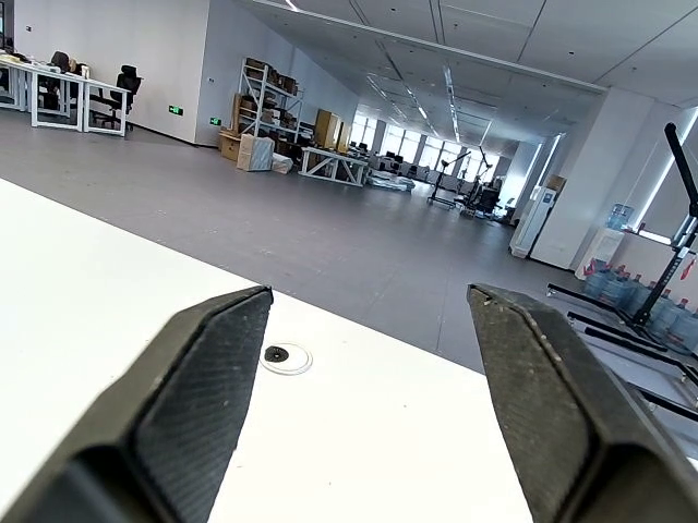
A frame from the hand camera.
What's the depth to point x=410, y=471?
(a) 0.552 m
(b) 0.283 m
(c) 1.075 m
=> (b) 0.283 m
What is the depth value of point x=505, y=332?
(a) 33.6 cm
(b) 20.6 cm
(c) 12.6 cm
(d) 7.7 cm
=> (d) 7.7 cm
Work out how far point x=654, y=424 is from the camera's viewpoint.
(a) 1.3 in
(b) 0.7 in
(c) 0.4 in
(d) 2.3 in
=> (d) 2.3 in
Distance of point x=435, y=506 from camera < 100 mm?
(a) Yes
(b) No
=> (b) No
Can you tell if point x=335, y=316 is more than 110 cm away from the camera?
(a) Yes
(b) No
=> (b) No
